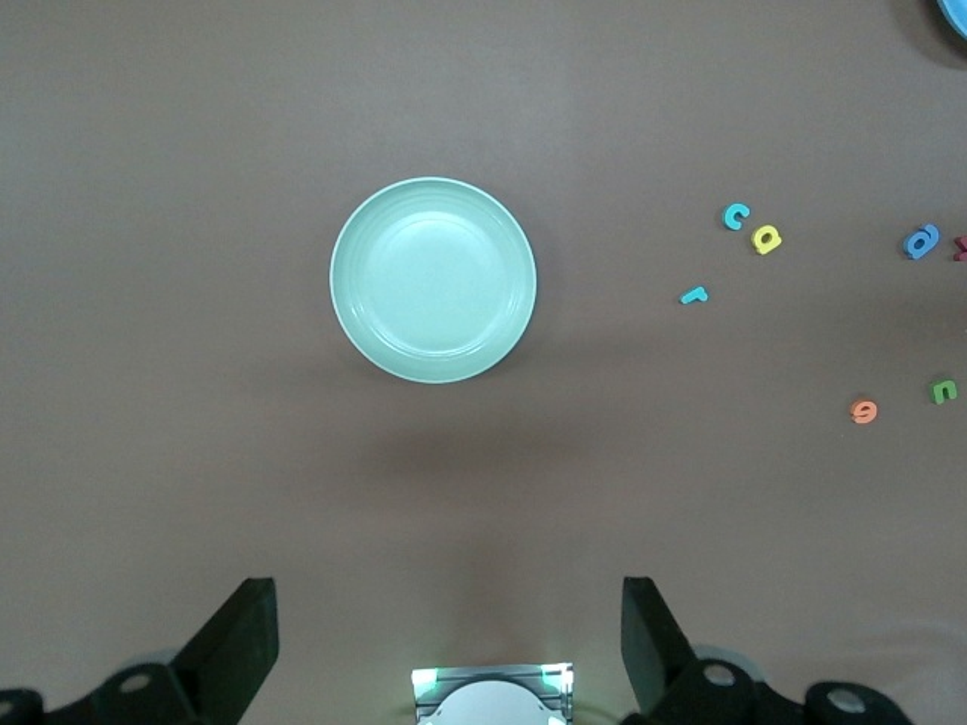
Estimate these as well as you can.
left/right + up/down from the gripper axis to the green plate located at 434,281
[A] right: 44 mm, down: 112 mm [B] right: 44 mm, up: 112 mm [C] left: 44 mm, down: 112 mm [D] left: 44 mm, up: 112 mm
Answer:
D
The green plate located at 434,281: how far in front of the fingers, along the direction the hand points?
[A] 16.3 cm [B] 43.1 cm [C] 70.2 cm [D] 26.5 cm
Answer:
B
